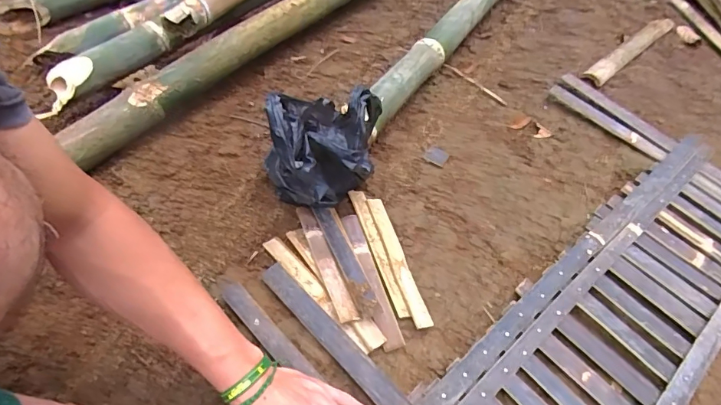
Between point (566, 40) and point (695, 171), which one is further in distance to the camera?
point (566, 40)

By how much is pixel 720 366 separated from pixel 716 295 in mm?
98

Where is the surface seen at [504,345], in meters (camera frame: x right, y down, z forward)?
(0.178, 0.177, 0.545)

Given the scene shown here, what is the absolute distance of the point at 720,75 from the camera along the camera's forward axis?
98.6cm

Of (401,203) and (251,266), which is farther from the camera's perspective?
(401,203)

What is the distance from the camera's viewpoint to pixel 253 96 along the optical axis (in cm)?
82.3

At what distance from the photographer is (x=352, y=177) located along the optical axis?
665 millimetres

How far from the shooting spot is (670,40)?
1066 millimetres

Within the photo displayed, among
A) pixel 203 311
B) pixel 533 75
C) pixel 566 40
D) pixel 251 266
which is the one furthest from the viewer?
pixel 566 40

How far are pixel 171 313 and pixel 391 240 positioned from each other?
1.068ft

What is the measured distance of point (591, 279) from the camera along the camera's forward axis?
61.7 cm

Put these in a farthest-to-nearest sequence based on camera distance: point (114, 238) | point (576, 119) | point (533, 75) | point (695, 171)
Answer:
point (533, 75) → point (576, 119) → point (695, 171) → point (114, 238)

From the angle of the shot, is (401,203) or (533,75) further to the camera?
(533,75)

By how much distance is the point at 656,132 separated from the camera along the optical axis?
2.708 feet

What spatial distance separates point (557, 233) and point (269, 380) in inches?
19.17

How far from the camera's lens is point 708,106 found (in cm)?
92.0

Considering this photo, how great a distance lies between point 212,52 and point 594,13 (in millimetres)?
953

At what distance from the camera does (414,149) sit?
769mm

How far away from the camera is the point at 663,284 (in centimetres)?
63.1

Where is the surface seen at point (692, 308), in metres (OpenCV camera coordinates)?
(0.464, 0.148, 0.615)

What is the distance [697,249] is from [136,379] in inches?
31.92

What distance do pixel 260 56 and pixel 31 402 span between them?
658 mm

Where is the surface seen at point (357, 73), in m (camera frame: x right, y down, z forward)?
(-0.006, -0.258, 0.879)
